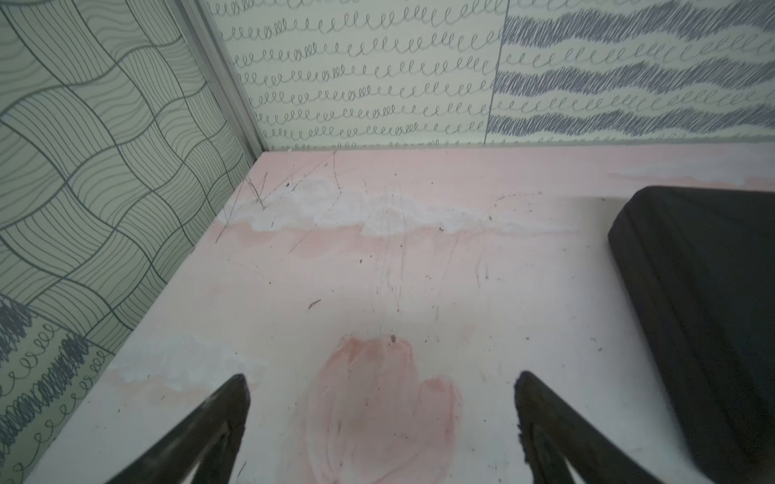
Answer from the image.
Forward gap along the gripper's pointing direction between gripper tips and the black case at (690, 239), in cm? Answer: Around 10.0 centimeters forward.
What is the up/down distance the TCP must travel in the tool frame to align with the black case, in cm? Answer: 0.3 centimeters up in the tool frame.
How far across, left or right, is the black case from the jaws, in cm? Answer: Probably 20.9 centimeters right.
